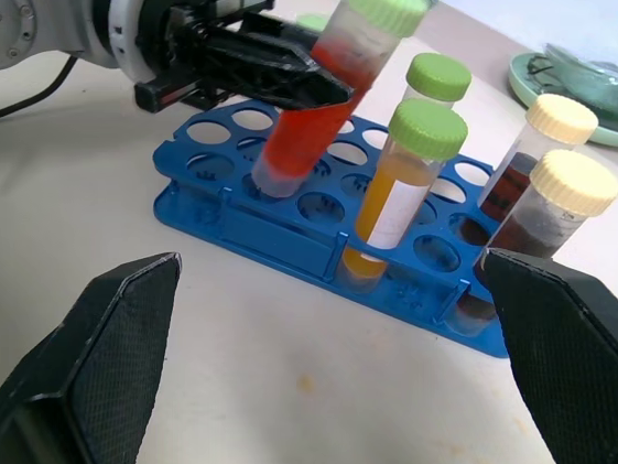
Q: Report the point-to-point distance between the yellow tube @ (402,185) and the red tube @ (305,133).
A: About 0.055 m
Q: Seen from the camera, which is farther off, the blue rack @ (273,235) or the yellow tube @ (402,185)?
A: The blue rack
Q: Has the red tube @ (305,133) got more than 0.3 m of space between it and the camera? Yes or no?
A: No
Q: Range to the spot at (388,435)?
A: About 0.210 m
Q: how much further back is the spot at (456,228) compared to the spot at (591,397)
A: About 0.210 m
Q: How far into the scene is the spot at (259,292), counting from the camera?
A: About 0.256 m
